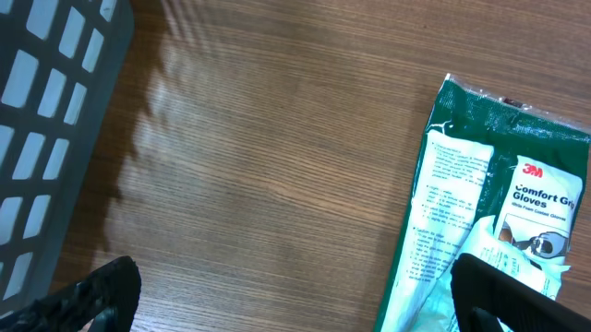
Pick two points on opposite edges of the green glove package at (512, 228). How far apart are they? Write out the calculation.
Actual size ≈ 12.9 cm
Opposite edges: (409, 202), (569, 243)
Size in pixels = √((569 - 409)² + (243 - 202)²) = 165 px
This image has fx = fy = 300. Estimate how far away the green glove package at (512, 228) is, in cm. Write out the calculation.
Depth = focal length · actual size / size in pixels = 300 · 12.9 / 165 = 23.5 cm
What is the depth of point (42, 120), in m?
0.163
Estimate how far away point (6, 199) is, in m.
0.153
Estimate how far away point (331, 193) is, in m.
0.240
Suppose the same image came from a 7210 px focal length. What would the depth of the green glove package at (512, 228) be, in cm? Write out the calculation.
Depth = focal length · actual size / size in pixels = 7210 · 12.9 / 165 = 563.7 cm
